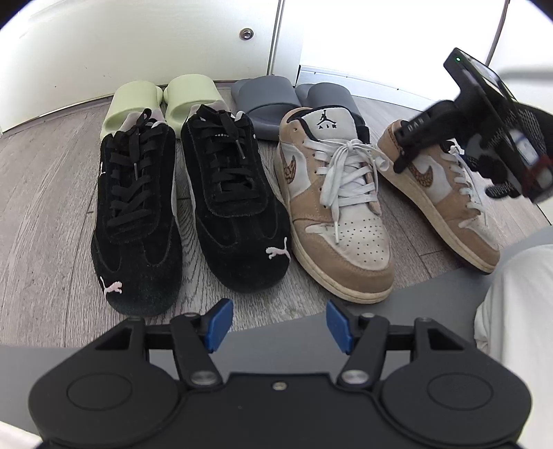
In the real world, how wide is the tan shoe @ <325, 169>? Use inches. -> 3.6 in
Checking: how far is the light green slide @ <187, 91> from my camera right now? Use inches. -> 13.9 in
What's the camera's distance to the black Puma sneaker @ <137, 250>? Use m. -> 0.183 m
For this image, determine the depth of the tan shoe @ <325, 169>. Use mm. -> 235 mm
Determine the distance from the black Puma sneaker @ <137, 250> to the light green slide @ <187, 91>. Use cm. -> 30.8 cm
